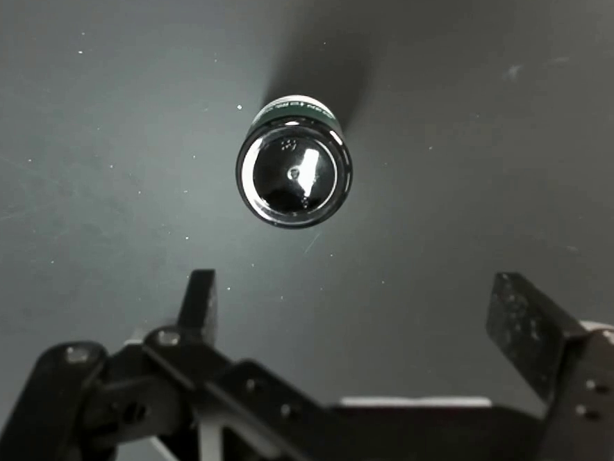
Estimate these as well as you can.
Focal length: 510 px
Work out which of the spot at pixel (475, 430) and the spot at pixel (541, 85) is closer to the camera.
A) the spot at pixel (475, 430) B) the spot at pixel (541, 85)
A) the spot at pixel (475, 430)
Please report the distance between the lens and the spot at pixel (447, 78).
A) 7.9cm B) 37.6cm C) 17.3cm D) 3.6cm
B) 37.6cm
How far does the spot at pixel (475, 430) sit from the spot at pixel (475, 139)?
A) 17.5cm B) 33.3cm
B) 33.3cm
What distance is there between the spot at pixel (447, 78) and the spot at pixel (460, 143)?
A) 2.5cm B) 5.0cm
B) 5.0cm
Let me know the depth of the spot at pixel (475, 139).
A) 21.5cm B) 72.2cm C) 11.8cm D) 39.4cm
D) 39.4cm
